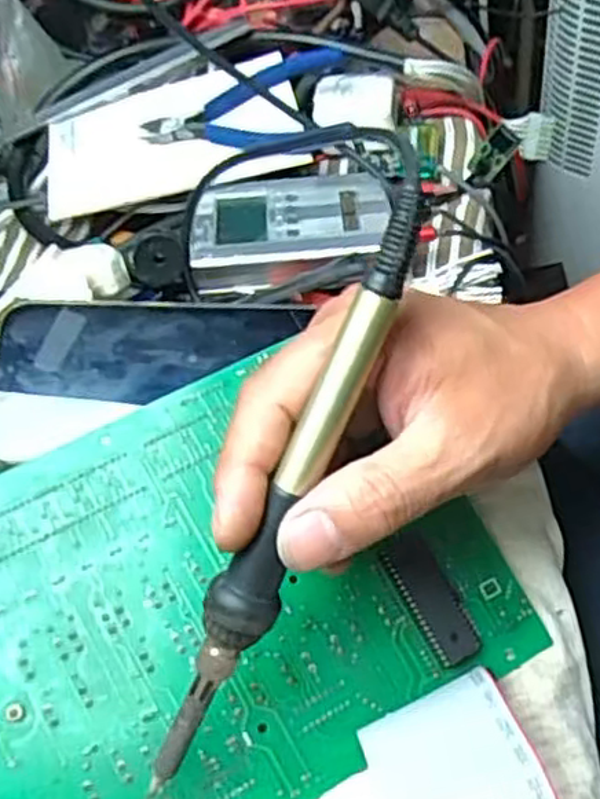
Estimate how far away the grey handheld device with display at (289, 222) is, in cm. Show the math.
Endpoints: (190, 232), (390, 209)
Physical span ≈ 10.6 cm
Span in pixels = √((390 − 190)² + (232 − 209)²) = 201 px
Focal length ≈ 840 px
Distance = focal length × physical span / span in pixels = 840 × 10.6 / 201 = 44.3 cm
